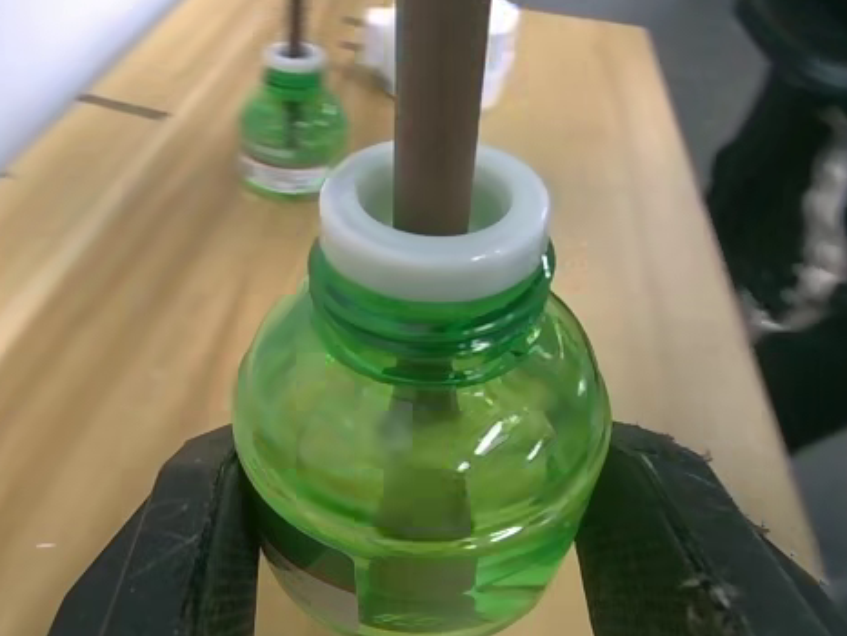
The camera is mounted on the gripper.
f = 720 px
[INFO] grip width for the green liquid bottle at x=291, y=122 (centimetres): 4.1
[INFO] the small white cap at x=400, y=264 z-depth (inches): 2.4
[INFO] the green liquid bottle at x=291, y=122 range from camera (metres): 0.277
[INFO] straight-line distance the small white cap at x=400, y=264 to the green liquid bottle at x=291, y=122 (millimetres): 235
